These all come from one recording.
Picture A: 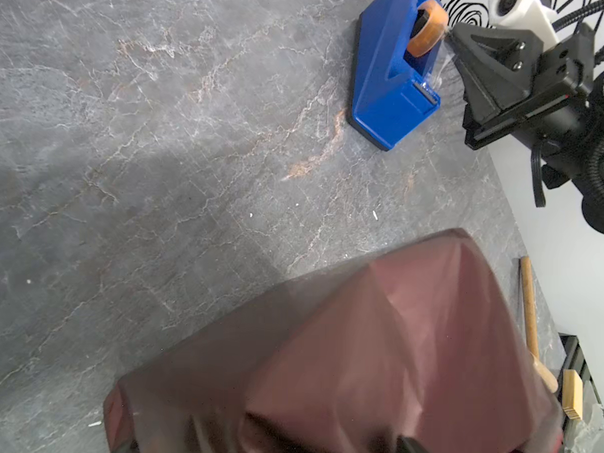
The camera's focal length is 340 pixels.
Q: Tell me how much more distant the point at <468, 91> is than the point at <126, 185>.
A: around 14.2 centimeters
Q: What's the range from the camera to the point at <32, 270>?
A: around 15.0 centimeters
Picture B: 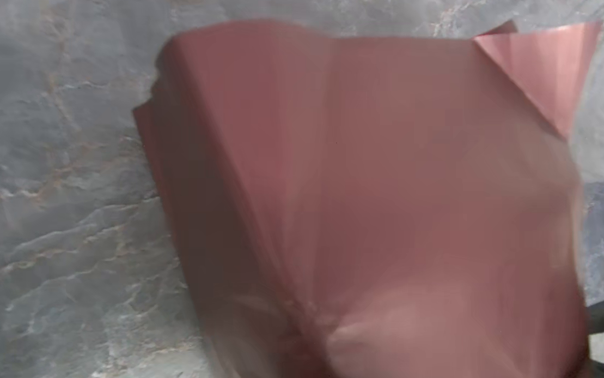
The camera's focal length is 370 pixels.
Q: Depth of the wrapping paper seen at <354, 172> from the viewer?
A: around 9.6 centimeters
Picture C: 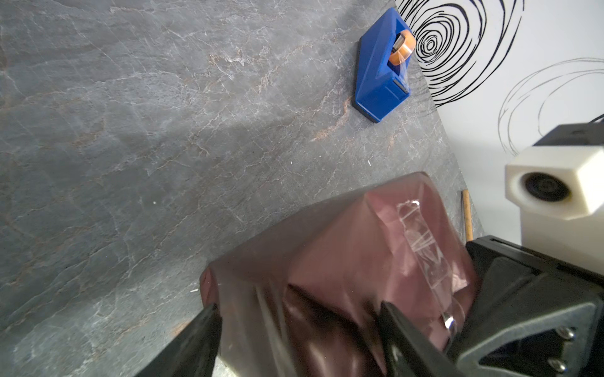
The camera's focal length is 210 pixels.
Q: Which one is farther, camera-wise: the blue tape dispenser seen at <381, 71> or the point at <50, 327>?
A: the blue tape dispenser seen at <381, 71>
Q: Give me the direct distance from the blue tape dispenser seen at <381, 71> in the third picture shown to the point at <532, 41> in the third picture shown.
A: around 39.2 centimeters
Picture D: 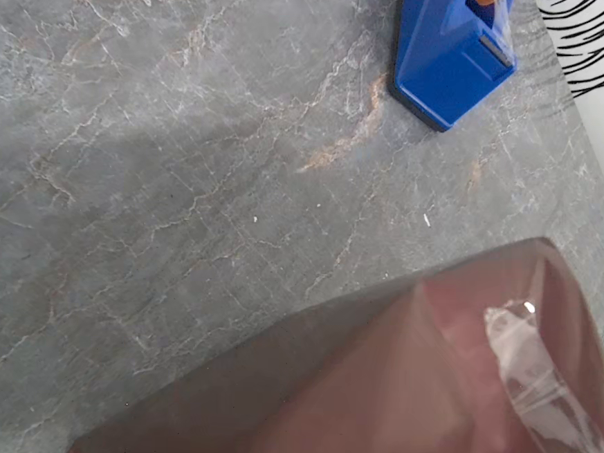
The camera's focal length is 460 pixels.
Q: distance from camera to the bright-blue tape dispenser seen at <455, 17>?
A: around 33.0 centimeters
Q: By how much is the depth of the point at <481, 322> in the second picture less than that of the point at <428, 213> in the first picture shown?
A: 29.4 centimeters
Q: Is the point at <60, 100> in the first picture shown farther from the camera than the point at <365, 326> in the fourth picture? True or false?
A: true
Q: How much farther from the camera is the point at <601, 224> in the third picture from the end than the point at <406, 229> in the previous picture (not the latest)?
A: 26.9 centimeters
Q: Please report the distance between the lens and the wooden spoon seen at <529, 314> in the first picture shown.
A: around 49.2 centimeters
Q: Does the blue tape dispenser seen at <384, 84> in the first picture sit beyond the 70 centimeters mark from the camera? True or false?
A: false
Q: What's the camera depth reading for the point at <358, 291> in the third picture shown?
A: around 9.0 centimeters
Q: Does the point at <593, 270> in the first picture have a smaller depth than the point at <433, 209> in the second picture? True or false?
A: false
